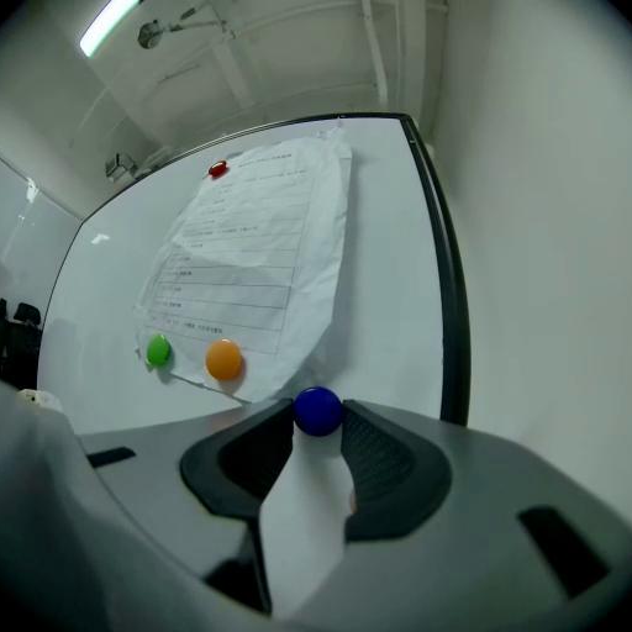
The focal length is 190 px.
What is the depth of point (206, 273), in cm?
15.5
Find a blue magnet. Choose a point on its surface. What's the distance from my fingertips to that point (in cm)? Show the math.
Where the fingertips would meet: pixel (303, 400), depth ≈ 10.7 cm
Blue magnet: pixel (317, 411), depth ≈ 9.2 cm
Forward = object depth - fingertip depth = 9.2 - 10.7 = -1.5 cm
Right of the fingertips ≈ 0.9 cm
Down from the fingertips ≈ 0.0 cm
Distance = √(forward² + right² + down²) = √((-1.5)² + 0.9² + 0.0²) = 1.7 cm
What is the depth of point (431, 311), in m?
0.11
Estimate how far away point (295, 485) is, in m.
0.10
